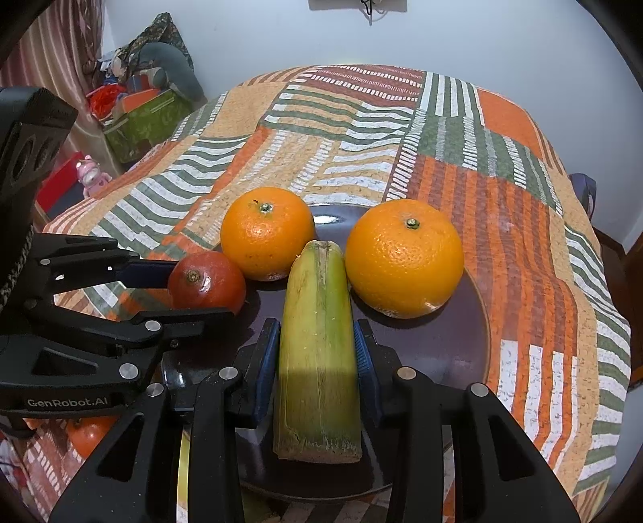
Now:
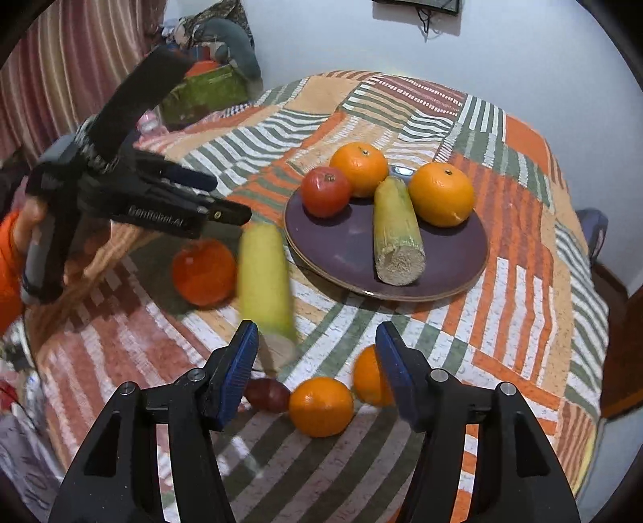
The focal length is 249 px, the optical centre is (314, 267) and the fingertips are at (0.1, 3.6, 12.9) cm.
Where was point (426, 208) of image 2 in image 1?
[377, 295]
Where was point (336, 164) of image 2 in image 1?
[223, 239]
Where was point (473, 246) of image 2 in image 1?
[465, 337]
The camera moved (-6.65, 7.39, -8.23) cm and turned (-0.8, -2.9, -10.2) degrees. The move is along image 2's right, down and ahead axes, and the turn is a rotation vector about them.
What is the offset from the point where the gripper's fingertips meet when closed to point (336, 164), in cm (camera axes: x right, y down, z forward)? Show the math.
Same point in image 1: (223, 239)
Lens distortion: small
Without the rotation = (223, 239) rotated by (0.8, 2.9, 10.2) degrees = (243, 222)
Parallax in x = 243 - 336 = -93 px
Pixels from centre = 243 - 314 = -71 px
Depth = (focal length · move right - pixels from centre · move ahead) / parallax = (249 · (-6.65) - (-71) · (-8.23)) / (-93) = (-1655.85 - 584.33) / (-93) = -2240.18 / (-93) = 24.1 cm
Right of the camera ≈ 2.2 cm
Down from the camera ≈ -10.5 cm
Offset = (right, down, depth) - fingertips = (2.2, -10.5, 24.1) - (0.1, 3.6, 12.9) = (2.1, -14.1, 11.2) cm
If I closed now, would that point be between the fingertips? no
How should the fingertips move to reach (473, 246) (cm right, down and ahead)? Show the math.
Same point in image 1: (465, 337)
Lens distortion: too large to triangulate
Depth ≈ 19.0 cm
Right of the camera ≈ 14.2 cm
Down from the camera ≈ -1.9 cm
Offset = (right, down, depth) - fingertips = (14.2, -1.9, 19.0) - (0.1, 3.6, 12.9) = (14.1, -5.5, 6.1) cm
If I closed now, would that point be between the fingertips? no
